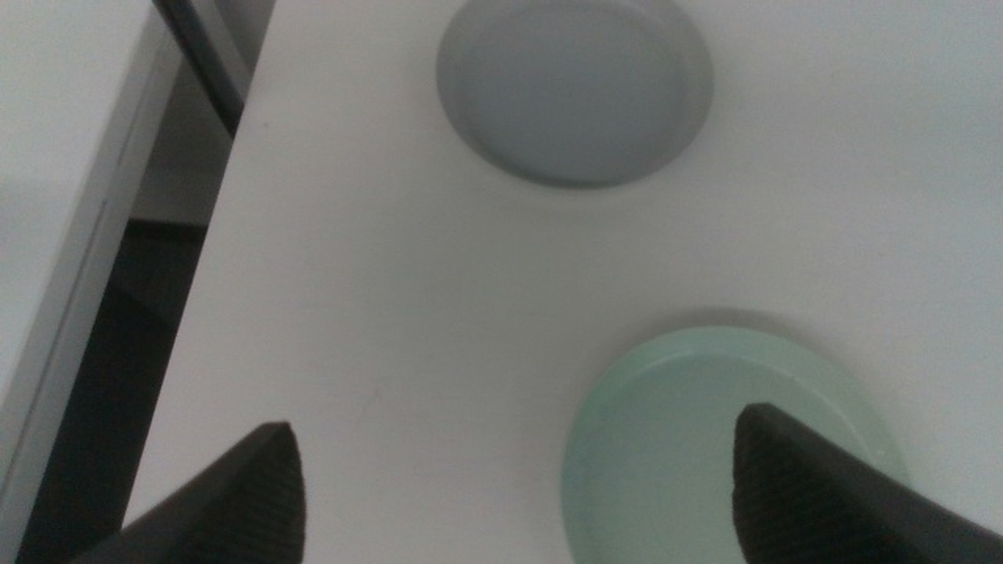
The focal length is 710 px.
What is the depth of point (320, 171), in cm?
47.3
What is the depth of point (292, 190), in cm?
46.7
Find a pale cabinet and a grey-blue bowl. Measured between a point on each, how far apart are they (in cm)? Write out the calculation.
Pale cabinet: pixel (63, 174), depth ≈ 46.1 cm
Grey-blue bowl: pixel (575, 82), depth ≈ 50.5 cm
Difference in the image plane ≈ 34.4 cm
Depth difference = 50.5 - 46.1 = 4.4 cm
Distance = sqrt(difference in the image plane^2 + depth difference^2) = sqrt(34.4^2 + 4.4^2) = 34.7 cm
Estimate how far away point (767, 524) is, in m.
0.106
